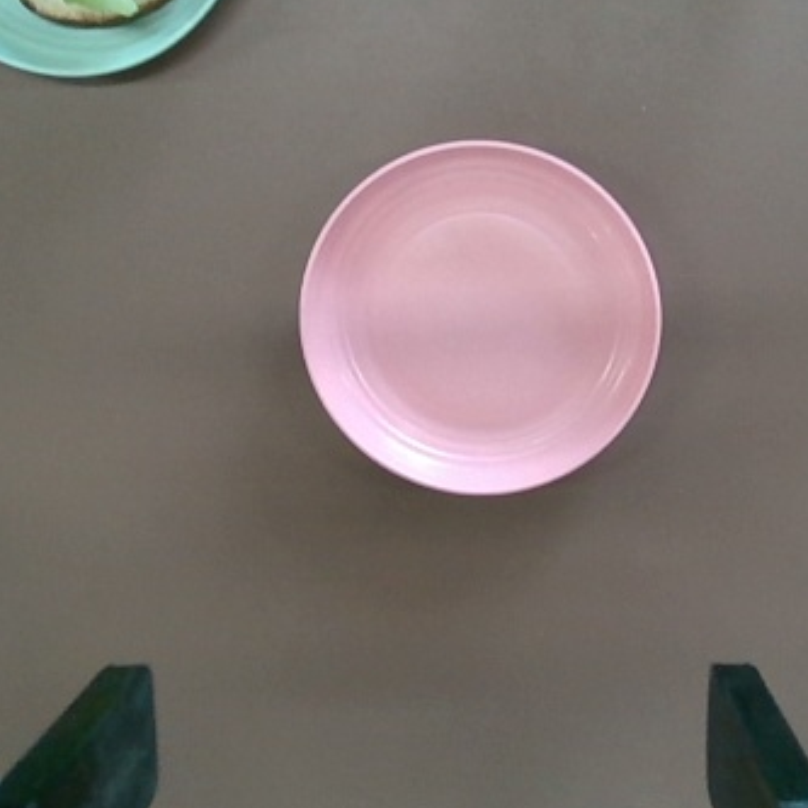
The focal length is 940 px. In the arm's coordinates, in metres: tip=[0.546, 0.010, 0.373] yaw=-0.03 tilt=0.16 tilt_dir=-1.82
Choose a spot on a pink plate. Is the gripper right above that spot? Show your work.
Pink plate: at (481, 316)
Spot straight below the gripper: (497, 281)
Gap right in the picture ≈ -0.008 m
Gap up in the picture ≈ -0.020 m
Picture right, in the arm's axes = (cos(yaw), sin(yaw)) = (cos(-0.03), sin(-0.03)) = (1.000, -0.030)
Picture up, in the arm's axes = (-sin(yaw), cos(yaw)) = (0.030, 1.000)
Move = gap right * picture right + gap up * picture up = -0.008 * (1.000, -0.030) + (-0.020) * (0.030, 1.000) = (-0.009, -0.020) m
Target = tip + move = (0.546, 0.010) + (-0.009, -0.020) = (0.537, -0.010) m
Distance to move = sqrt((-0.009)^2 + (-0.020)^2) = 0.022 m
Lined up (within 0.02 m)? 0.022 >= 0.02, so no
